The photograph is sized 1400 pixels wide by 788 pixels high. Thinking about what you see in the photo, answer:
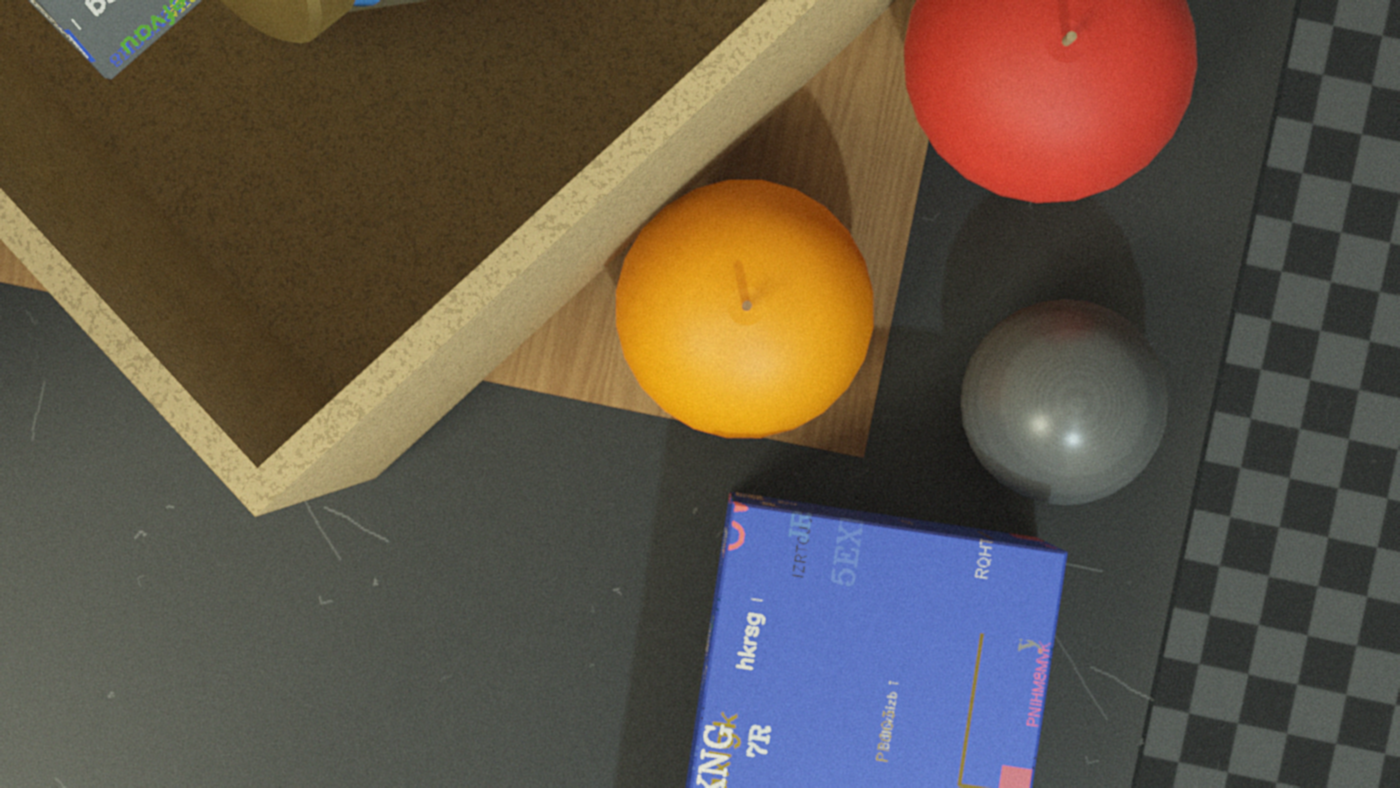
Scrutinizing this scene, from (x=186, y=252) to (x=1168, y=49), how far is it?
0.271 meters

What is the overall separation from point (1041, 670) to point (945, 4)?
0.583 feet

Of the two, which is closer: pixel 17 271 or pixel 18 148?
pixel 18 148

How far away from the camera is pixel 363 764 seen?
2.680 ft

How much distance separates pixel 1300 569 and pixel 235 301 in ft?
2.679

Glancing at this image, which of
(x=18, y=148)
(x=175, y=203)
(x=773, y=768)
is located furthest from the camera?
(x=175, y=203)

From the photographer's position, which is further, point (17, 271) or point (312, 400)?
point (17, 271)

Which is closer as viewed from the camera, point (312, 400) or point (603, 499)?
point (312, 400)

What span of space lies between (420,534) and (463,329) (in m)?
0.222

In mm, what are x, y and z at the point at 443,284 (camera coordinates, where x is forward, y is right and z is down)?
(812, -73, -31)

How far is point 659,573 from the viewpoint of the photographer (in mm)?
817

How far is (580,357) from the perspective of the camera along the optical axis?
32.08 inches

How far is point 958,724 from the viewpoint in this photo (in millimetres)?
751

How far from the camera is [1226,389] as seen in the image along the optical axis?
1470 millimetres

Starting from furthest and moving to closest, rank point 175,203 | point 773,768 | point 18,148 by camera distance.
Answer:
point 175,203
point 773,768
point 18,148

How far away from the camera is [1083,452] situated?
76.3 cm

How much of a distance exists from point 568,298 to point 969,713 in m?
0.164

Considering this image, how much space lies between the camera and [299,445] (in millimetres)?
595

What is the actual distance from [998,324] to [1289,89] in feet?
2.399

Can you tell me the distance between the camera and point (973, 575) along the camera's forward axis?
29.55 inches

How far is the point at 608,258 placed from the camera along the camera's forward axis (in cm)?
79.1

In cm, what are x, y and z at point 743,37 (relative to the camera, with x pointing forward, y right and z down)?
(59.4, 0.9, -7.4)

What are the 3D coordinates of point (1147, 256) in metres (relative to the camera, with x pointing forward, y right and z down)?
(0.816, 0.128, -0.039)
